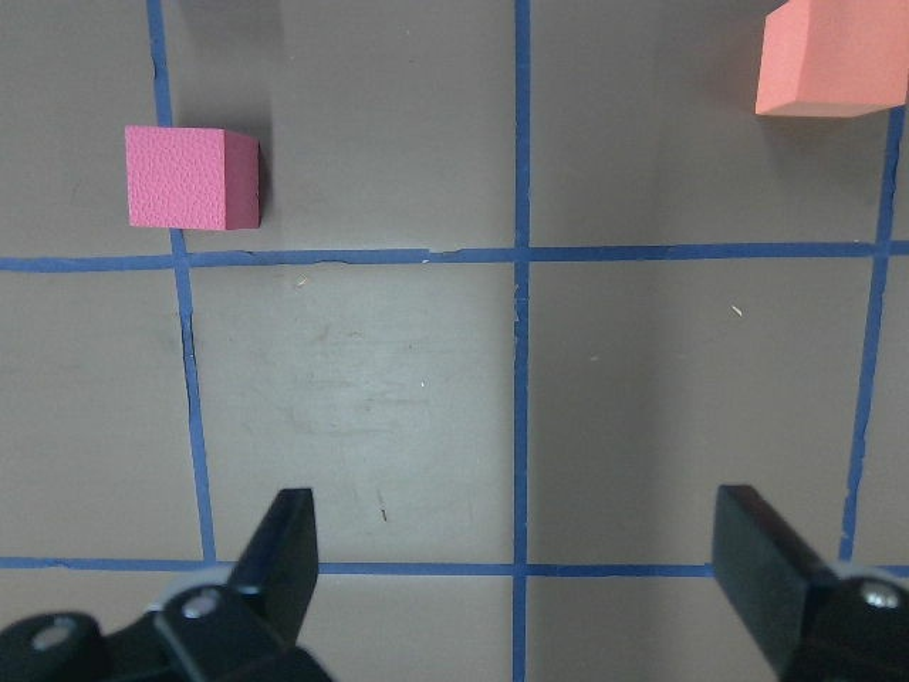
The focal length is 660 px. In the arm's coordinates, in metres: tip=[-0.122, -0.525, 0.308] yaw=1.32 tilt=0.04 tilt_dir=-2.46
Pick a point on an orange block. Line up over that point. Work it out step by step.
Orange block: pixel (834, 60)
Spot straight below the gripper: (505, 313)
Error right in the image ≈ 0.183 m
Error up in the image ≈ 0.149 m
Image right, in the arm's axes = (cos(yaw), sin(yaw)) = (cos(1.32), sin(1.32)) = (0.248, 0.969)
Image up, in the arm's axes = (-sin(yaw), cos(yaw)) = (-0.969, 0.248)
Move = error right * image right + error up * image up = 0.183 * (0.248, 0.969) + 0.149 * (-0.969, 0.248) = (-0.099, 0.214) m
Goal = tip + move = (-0.122, -0.525) + (-0.099, 0.214) = (-0.221, -0.311) m
Length of the move = sqrt((-0.099)^2 + 0.214^2) = 0.236 m
Already lined up (within 0.02 m)? 0.236 >= 0.02, so no
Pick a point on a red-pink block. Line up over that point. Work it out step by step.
Red-pink block: pixel (191, 176)
Spot straight below the gripper: (505, 313)
Error right in the image ≈ -0.187 m
Error up in the image ≈ 0.093 m
Image right, in the arm's axes = (cos(yaw), sin(yaw)) = (cos(1.32), sin(1.32)) = (0.248, 0.969)
Image up, in the arm's axes = (-sin(yaw), cos(yaw)) = (-0.969, 0.248)
Move = error right * image right + error up * image up = -0.187 * (0.248, 0.969) + 0.093 * (-0.969, 0.248) = (-0.136, -0.158) m
Goal = tip + move = (-0.122, -0.525) + (-0.136, -0.158) = (-0.258, -0.683) m
Length of the move = sqrt((-0.136)^2 + (-0.158)^2) = 0.208 m
Already lined up (within 0.02 m)? 0.208 >= 0.02, so no
